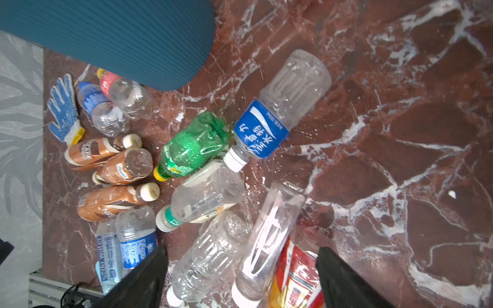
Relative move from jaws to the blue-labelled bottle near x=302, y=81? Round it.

Right: 7cm; up: 7cm; forward: 15cm

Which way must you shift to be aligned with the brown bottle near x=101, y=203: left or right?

Left

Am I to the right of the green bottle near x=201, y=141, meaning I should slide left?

Yes

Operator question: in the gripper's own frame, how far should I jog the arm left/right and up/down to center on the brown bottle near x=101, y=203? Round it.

Left: 26cm; down: 14cm

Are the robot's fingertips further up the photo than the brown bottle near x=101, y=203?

No

